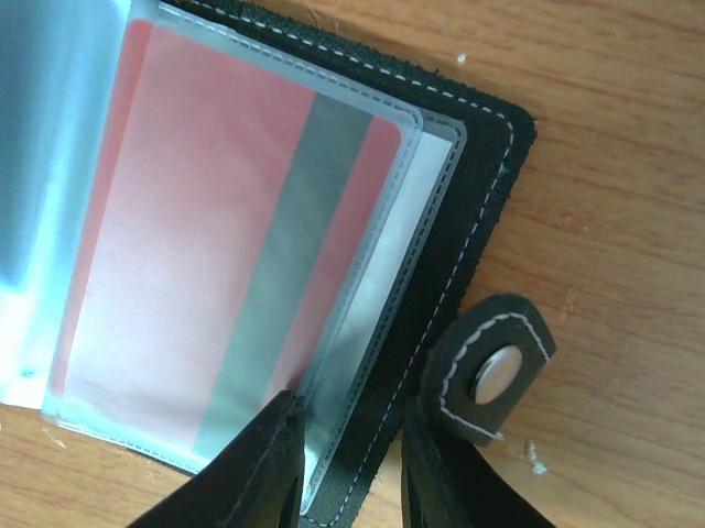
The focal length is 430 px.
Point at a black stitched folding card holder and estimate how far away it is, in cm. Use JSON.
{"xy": [300, 189], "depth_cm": 8.0}
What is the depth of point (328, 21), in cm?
8.3
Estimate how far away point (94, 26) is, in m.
0.078
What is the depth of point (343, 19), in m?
0.082
